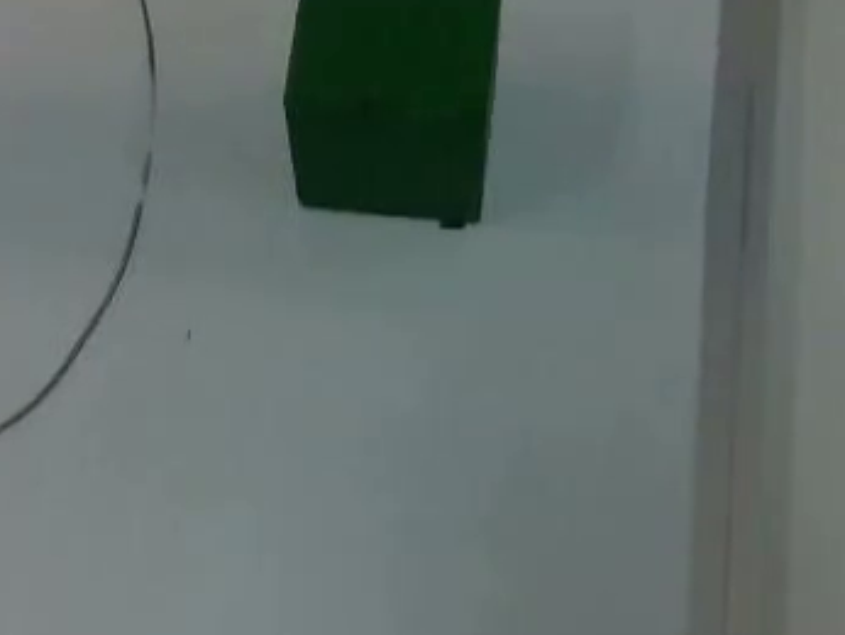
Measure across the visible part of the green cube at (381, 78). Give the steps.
Actual size ~ 5.0 cm
Endpoints: (288, 69), (495, 91)
Apparent size = sqrt((495 - 288)**2 + (91 - 69)**2) = 208 px
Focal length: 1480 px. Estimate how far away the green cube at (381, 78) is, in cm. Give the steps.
Depth = focal length * actual size / apparent size = 1480 * 5.0 / 208 = 35.6 cm
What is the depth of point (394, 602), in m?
0.367
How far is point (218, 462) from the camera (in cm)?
38.1
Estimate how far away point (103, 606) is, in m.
0.368
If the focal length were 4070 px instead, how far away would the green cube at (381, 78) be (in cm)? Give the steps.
Depth = focal length * actual size / apparent size = 4070 * 5.0 / 208 = 97.8 cm
